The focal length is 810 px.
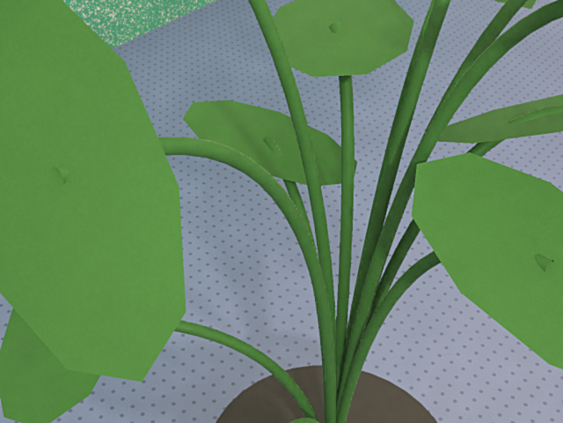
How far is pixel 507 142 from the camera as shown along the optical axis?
0.68 metres

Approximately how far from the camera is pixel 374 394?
35.4cm

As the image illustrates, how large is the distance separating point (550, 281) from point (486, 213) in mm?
23

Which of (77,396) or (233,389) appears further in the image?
(233,389)

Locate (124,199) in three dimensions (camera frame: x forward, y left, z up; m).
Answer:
(0.148, 0.029, 0.002)

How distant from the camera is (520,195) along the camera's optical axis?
8.20 inches

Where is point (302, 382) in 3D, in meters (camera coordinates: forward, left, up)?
(0.359, -0.009, -0.076)

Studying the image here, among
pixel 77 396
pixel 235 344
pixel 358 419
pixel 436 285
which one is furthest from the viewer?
pixel 436 285

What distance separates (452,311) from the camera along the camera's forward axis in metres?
0.52

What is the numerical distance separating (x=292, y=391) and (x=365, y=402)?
2.76 inches

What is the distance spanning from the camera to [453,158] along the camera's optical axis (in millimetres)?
211

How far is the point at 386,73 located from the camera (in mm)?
765

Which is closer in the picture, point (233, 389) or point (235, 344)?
point (235, 344)

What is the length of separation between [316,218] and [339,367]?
0.241 ft

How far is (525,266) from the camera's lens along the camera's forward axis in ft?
0.65

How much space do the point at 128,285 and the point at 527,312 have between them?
3.85 inches

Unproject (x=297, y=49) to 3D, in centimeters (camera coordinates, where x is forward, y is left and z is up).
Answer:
(24.4, -0.5, 4.9)

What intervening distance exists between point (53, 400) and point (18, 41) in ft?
0.38

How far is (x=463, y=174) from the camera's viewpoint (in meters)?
0.21

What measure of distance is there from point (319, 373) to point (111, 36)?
1.694 feet

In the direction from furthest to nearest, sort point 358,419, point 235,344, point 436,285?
1. point 436,285
2. point 358,419
3. point 235,344

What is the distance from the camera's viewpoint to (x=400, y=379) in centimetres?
47.9
